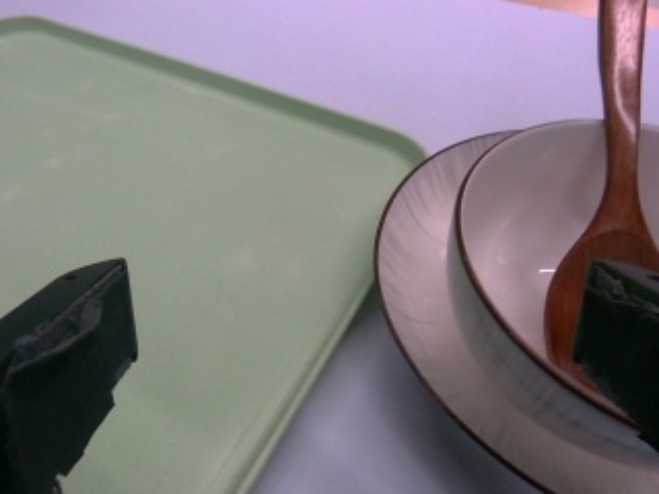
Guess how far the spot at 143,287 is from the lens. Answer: around 203 millimeters
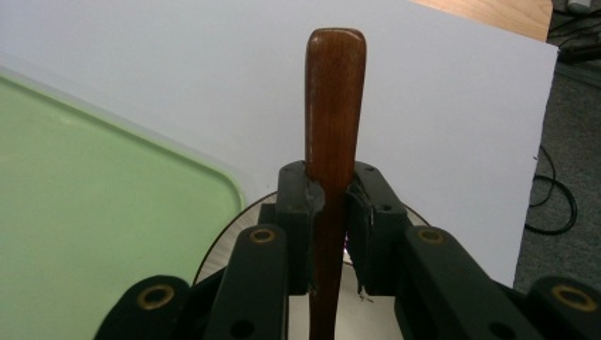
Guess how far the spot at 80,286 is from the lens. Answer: around 218 millimeters
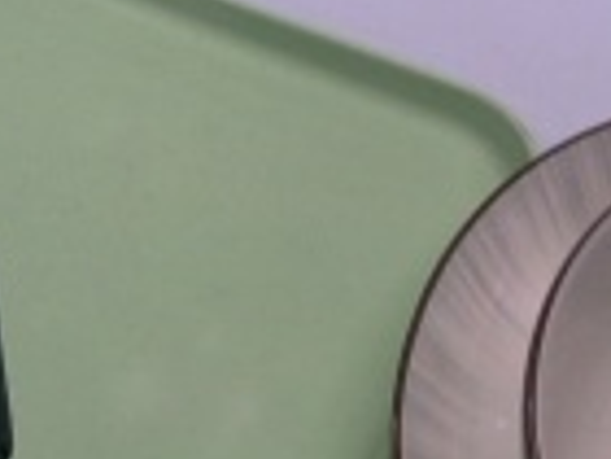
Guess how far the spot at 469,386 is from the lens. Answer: around 198 millimeters
